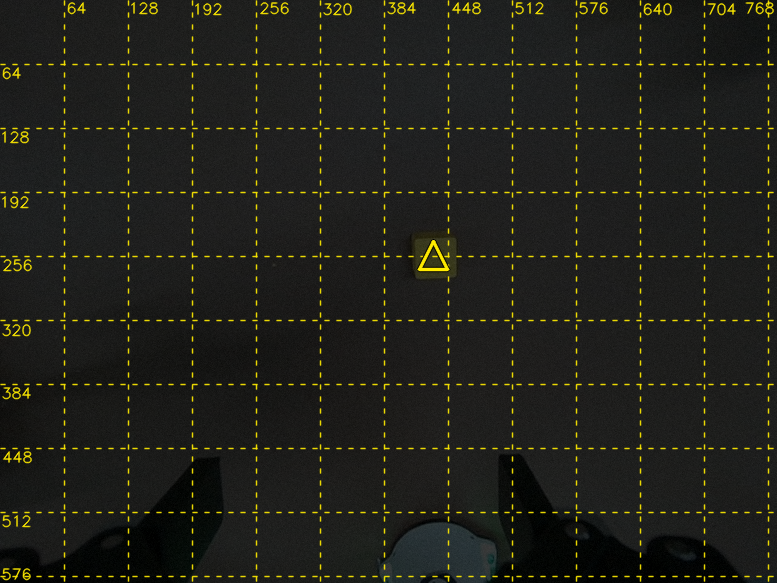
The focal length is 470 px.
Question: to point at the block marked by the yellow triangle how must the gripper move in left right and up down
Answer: right: 65 mm; up: 58 mm

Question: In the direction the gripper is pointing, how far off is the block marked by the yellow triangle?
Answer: 401 mm

